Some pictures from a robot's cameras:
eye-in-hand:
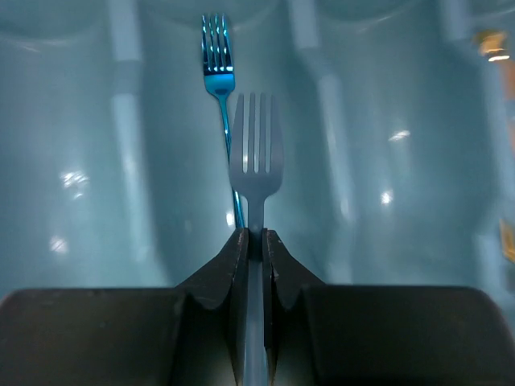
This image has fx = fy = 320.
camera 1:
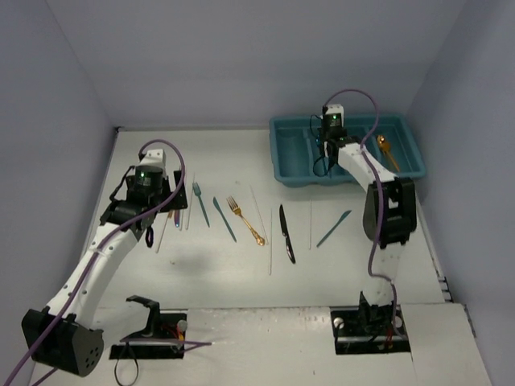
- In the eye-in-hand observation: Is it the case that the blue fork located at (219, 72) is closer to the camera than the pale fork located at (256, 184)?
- No
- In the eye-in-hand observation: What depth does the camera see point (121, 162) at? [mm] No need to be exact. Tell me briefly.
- Seen from the camera, point (121, 162) lies at a depth of 165 millimetres.
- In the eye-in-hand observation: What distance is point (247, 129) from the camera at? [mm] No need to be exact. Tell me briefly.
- The depth of point (247, 129) is 136 millimetres.
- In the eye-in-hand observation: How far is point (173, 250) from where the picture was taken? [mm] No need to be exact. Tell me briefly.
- The distance from the camera to point (173, 250) is 199 millimetres.
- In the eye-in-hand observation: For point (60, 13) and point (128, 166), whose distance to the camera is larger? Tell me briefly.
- Between point (60, 13) and point (128, 166), the one lying at greater depth is point (60, 13).
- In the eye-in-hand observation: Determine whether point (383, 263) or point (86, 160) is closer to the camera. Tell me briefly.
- Of the two, point (383, 263) and point (86, 160), the one nearest the camera is point (86, 160).
